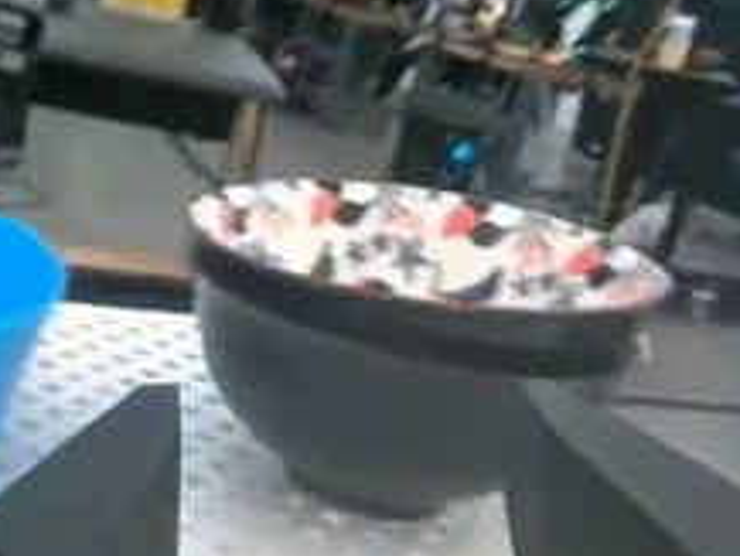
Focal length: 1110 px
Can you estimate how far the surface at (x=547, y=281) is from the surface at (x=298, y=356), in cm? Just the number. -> 9.3
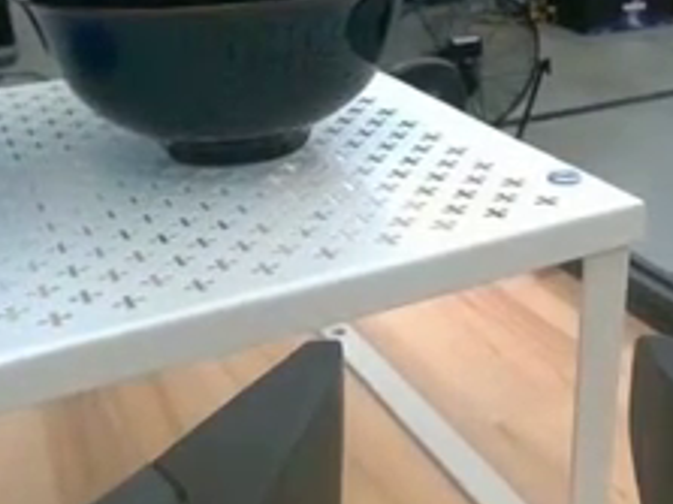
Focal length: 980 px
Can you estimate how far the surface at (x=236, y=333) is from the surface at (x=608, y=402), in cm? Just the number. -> 11.8
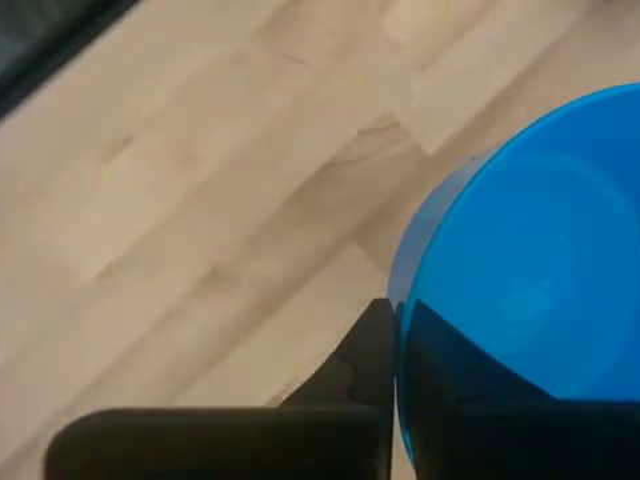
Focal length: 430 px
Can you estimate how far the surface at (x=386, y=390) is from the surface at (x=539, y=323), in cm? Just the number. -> 10.6
